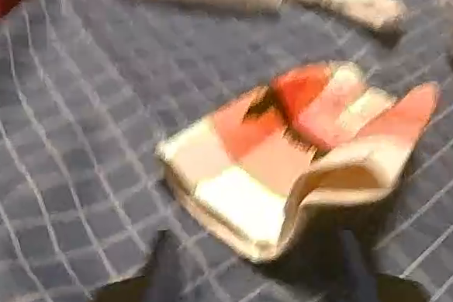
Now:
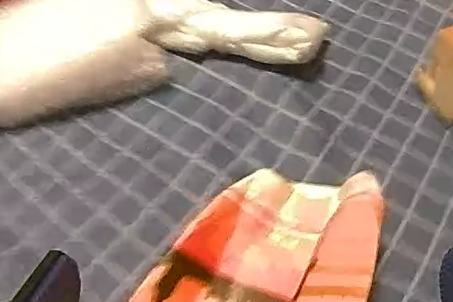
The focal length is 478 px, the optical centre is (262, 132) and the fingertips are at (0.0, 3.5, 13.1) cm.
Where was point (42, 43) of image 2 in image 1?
out of view
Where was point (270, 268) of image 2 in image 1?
[335, 135]
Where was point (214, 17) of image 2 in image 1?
out of view
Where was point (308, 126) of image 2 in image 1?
[378, 71]
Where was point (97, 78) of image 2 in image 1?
out of view
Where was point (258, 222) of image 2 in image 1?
[335, 100]
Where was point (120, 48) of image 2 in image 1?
out of view
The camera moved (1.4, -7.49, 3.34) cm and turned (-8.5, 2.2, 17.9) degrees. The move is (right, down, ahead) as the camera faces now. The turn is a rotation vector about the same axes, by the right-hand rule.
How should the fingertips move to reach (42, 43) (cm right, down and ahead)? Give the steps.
In image 1: out of view, so can't triangulate
Depth ~ 18.8 cm
Right of the camera ~ -9.5 cm
Down from the camera ~ -3.8 cm
From the fingertips = (right, down, depth) - fingertips = (-9.5, -3.8, 18.8) - (0.0, 3.5, 13.1) = (-9.5, -7.3, 5.7) cm
Is that point where the fingertips would close? no
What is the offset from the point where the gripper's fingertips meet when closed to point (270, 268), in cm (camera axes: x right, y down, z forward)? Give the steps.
In image 1: (335, 135)
Lens distortion: small
With the camera's turn undone = (335, 135) rotated by (8.5, -2.2, -17.9) degrees = (304, 45)
Shift in y = 45 - 268 = -223 px
Pixels from centre = 45 - 132 = -87 px
Depth = (focal length * move down - pixels from centre * move ahead) / shift = (478 * (-7.49) - (-87) * 3.34) / (-223) = (-3580.22 - (-290.58)) / (-223) = -3289.64 / (-223) = 14.8 cm
Right of the camera = (x - centre x) * depth / focal length = (270 - 262) * 14.8 / 478 = 0.2 cm
Down from the camera = (y - centre y) * depth / focal length = (268 - 132) * 14.8 / 478 = 4.2 cm
From the fingertips = (right, down, depth) - fingertips = (0.2, 4.2, 14.8) - (0.0, 3.5, 13.1) = (0.2, 0.7, 1.7) cm
Is that point where the fingertips would close? maybe
